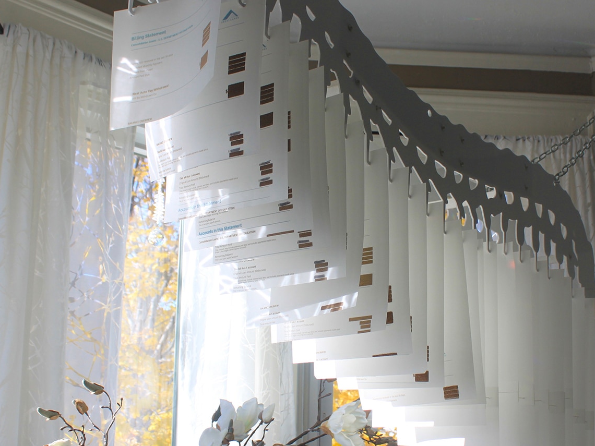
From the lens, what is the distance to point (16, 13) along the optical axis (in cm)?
195

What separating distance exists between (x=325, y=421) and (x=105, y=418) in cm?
87

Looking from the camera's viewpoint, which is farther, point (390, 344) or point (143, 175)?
point (143, 175)

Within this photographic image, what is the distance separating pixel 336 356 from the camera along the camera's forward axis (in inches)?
41.1

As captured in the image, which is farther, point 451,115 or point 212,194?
point 451,115

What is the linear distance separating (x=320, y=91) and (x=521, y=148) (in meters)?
1.99

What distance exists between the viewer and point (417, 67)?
2.89 metres

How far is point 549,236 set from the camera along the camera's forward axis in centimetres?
160

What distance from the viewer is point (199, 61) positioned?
2.56 ft

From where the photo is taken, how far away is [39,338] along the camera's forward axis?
178cm

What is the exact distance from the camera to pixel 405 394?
117cm

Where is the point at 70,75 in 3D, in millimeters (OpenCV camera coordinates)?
(-629, -409, 1982)

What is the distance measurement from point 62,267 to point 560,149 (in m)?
1.91

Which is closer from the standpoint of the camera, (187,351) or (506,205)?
(506,205)

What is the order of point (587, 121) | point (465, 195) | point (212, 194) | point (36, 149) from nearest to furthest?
point (212, 194)
point (465, 195)
point (36, 149)
point (587, 121)

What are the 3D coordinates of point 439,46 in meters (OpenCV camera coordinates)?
(0.57, -0.72, 2.86)

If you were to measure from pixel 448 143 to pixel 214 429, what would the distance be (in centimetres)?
64

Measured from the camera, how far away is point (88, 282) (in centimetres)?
193

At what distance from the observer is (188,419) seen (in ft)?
6.98

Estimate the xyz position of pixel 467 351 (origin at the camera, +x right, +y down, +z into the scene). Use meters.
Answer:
(0.29, 0.22, 1.21)

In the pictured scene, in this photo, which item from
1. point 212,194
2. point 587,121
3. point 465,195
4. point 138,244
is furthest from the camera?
point 587,121

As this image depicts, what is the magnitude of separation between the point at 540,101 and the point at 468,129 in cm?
31

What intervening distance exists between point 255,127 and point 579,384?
3.79ft
